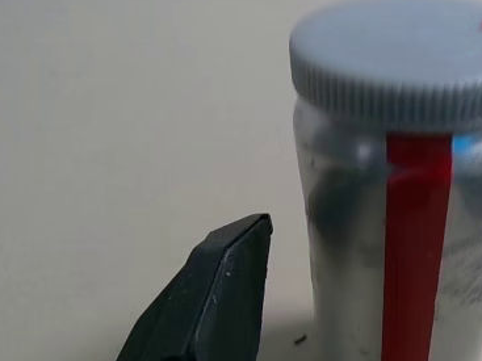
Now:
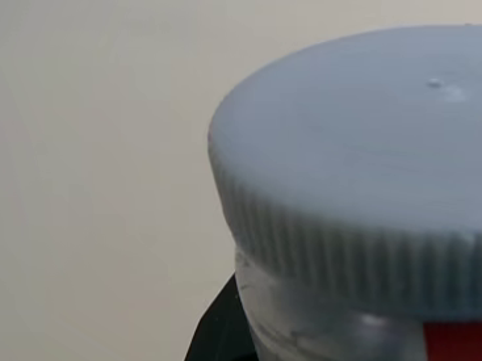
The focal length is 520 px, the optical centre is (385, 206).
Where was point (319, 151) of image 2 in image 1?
[427, 22]
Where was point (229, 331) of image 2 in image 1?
on the gripper
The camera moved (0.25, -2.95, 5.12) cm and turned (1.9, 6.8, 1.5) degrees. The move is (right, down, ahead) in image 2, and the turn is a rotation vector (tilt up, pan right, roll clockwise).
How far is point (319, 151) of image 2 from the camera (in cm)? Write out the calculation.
Same point in image 1: (427, 22)
Lens distortion: small
With the camera's turn undone = (427, 22) rotated by (-1.9, -6.8, -1.5) degrees = (361, 41)
Disparity in y = 41 − 151 = -110 px
Pixels from centre = 41 − 206 = -165 px
Depth = (focal length × move down − pixels from centre × move ahead) ÷ disparity = (520 × (-2.95) − (-165) × 5.12) ÷ (-110) = (-1534 − (-844.8)) ÷ (-110) = -689.2 ÷ (-110) = 6.3 cm
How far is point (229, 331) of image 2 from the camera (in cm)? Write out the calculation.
Same point in image 1: it moves with the camera, so can't triangulate
Depth by eye ≈ 8.3 cm
